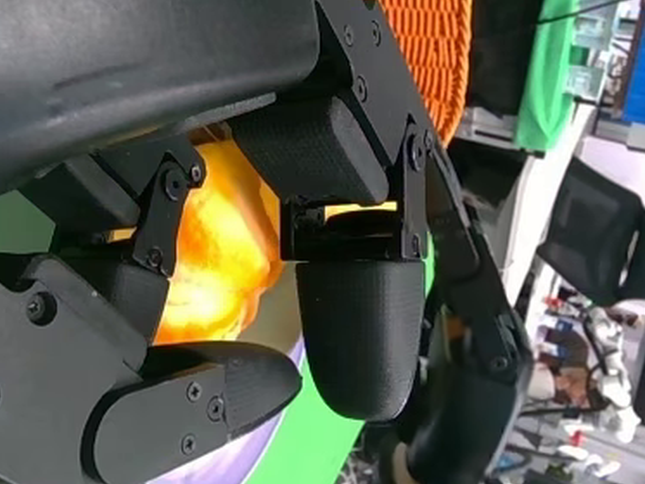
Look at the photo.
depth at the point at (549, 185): 168.2 cm
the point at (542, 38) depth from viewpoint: 99.6 cm
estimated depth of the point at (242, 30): 8.3 cm
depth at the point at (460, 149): 172.0 cm
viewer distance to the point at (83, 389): 8.7 cm
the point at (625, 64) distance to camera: 109.6 cm
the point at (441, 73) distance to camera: 51.9 cm
